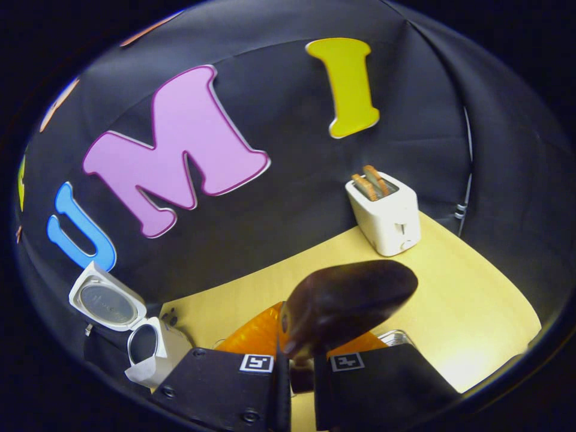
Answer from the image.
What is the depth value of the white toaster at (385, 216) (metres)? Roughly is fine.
0.38 m
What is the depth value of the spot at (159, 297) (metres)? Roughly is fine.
0.61 m
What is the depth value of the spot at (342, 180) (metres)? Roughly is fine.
0.51 m
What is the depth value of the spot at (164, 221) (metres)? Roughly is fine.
0.38 m
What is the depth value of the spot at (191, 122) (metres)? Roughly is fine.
0.28 m
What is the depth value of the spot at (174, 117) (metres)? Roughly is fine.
0.26 m
